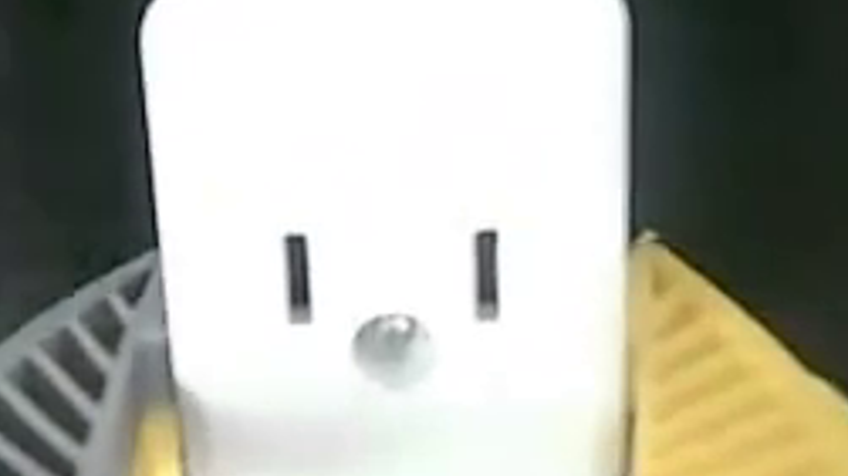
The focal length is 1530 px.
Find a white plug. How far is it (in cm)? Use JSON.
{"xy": [386, 99], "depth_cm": 10.8}
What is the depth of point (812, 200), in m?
0.137
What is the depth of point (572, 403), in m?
0.112
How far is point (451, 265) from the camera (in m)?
0.111
